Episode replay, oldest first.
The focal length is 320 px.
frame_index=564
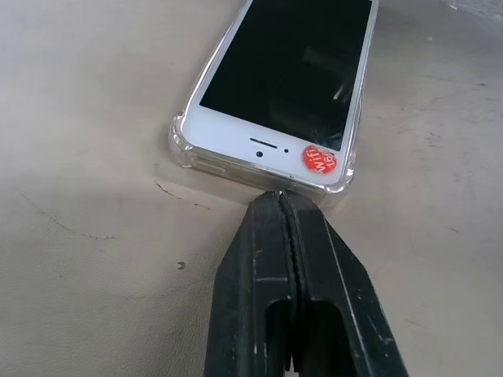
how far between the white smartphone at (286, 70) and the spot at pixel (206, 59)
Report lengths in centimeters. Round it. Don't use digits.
three centimetres
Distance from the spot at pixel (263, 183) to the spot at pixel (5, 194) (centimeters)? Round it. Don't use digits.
seven centimetres
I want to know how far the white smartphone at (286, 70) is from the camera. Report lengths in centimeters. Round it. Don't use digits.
twelve centimetres
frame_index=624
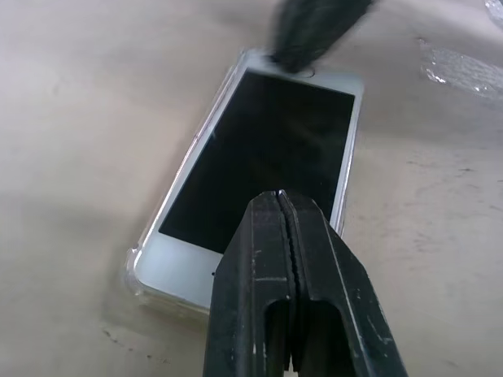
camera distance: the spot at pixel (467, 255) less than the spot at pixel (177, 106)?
yes
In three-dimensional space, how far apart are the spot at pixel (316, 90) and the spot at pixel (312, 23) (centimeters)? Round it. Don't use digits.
three centimetres
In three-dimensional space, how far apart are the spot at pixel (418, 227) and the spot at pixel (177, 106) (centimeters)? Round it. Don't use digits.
eleven centimetres
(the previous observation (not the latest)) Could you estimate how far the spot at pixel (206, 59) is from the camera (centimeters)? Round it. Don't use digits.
thirteen centimetres
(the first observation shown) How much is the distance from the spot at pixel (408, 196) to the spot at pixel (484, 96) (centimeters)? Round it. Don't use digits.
seven centimetres
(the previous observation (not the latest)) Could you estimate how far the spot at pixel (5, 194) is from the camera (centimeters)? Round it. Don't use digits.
nine centimetres
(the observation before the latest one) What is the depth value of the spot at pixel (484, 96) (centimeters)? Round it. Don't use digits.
fourteen centimetres
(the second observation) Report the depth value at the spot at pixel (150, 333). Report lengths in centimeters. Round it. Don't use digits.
nine centimetres
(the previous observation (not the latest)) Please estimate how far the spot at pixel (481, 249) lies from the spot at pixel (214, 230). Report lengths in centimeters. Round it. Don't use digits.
eight centimetres
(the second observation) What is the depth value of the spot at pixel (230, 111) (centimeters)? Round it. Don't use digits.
fourteen centimetres
